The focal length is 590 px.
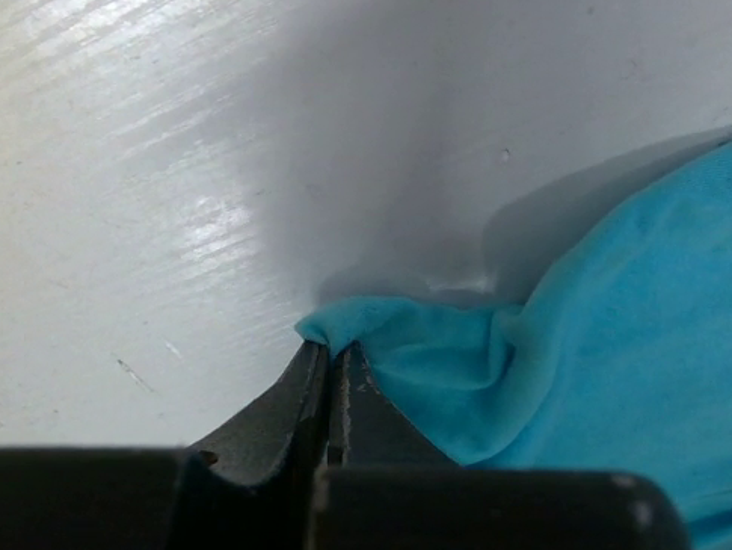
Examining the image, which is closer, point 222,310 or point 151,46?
point 151,46

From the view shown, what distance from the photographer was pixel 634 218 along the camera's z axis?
0.139 meters

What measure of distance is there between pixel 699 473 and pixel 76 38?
0.218 metres

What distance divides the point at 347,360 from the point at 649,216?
79mm

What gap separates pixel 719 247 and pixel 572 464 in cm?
8.3

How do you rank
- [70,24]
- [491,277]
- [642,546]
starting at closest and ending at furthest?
[642,546] → [70,24] → [491,277]

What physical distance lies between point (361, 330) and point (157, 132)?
0.067 meters

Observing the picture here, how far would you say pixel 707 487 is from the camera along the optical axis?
0.199 m

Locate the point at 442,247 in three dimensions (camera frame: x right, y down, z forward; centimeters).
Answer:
(1.9, -0.7, 14.7)

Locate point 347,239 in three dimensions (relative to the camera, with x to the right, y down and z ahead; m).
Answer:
(-0.004, -0.009, 0.145)

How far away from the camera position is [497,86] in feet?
0.413

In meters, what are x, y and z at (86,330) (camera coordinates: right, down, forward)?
(-0.076, 0.015, 0.158)

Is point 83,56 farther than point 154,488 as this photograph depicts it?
Yes

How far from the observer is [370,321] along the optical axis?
0.151 meters

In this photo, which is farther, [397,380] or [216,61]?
[397,380]

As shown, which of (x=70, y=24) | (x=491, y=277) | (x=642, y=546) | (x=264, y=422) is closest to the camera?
(x=642, y=546)

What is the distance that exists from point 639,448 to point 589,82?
0.120 meters

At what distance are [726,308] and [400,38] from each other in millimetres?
112

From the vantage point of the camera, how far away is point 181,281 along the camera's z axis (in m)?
0.151

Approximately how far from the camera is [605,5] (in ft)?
0.385

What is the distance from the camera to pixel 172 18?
116 millimetres

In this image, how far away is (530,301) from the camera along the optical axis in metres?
0.152

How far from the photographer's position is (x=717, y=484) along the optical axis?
19.8 centimetres
